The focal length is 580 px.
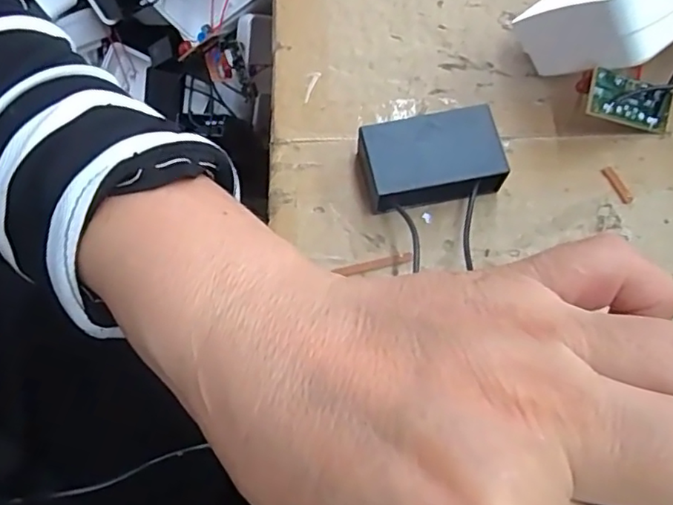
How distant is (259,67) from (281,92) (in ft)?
0.652

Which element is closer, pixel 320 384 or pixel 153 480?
pixel 320 384

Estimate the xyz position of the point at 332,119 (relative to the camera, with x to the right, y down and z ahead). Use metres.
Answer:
(-0.002, -0.053, 0.233)

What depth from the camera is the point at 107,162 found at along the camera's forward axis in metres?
0.167

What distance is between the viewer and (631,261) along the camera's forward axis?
0.445 ft

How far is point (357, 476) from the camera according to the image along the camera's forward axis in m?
0.114

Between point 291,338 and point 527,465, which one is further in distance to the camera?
point 291,338

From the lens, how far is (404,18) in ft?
0.819

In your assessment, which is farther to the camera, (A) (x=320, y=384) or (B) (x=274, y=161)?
(B) (x=274, y=161)

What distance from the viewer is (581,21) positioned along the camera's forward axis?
20.0cm

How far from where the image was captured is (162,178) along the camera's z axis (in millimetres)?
171

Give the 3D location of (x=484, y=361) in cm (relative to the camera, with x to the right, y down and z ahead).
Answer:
(3.0, 2.2, 11.9)

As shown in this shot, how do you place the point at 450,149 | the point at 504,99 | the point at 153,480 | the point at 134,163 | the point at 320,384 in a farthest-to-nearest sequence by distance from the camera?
the point at 153,480 → the point at 504,99 → the point at 450,149 → the point at 134,163 → the point at 320,384

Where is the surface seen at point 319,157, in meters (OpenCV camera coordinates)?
(-0.007, -0.037, 0.225)

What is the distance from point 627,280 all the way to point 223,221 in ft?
0.343

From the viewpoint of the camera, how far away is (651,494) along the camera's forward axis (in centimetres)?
10.6

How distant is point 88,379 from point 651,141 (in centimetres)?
33.7

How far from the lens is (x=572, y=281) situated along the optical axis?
0.450 ft

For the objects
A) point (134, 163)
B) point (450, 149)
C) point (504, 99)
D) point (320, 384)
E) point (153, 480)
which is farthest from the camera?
point (153, 480)

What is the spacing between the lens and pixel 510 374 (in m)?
0.116

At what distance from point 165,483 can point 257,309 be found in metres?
0.282

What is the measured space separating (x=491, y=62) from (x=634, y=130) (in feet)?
0.202

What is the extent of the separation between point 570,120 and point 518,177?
3.3cm
